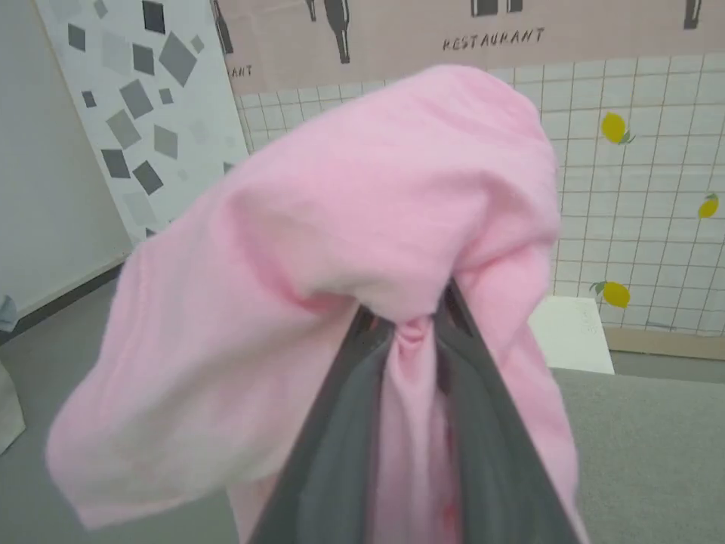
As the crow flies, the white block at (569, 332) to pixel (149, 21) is 1117 mm.
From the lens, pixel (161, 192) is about 1067 mm away.
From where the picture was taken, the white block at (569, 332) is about 691 mm away.
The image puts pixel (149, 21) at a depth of 821 mm.
